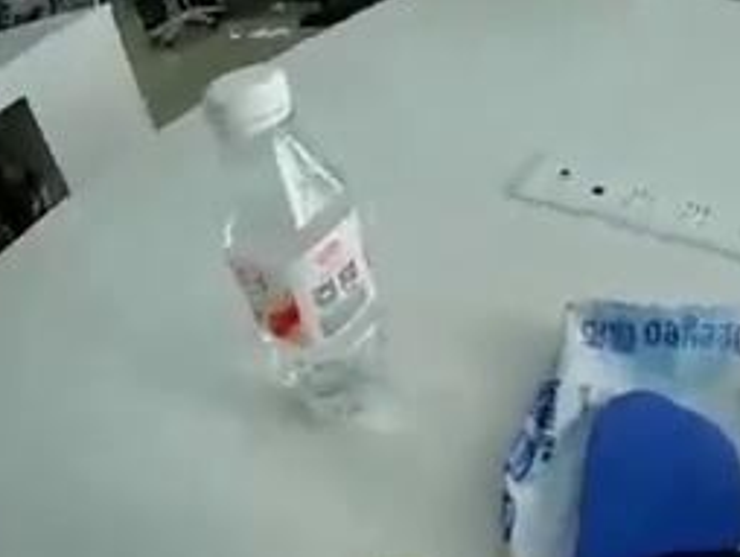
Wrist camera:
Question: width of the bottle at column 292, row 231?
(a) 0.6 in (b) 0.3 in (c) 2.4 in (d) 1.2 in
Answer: c

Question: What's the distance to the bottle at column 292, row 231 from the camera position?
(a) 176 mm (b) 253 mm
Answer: b

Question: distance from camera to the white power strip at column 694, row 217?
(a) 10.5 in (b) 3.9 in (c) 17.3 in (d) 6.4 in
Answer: c

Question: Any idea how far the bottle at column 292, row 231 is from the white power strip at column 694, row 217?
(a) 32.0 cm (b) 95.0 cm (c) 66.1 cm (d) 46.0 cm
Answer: a

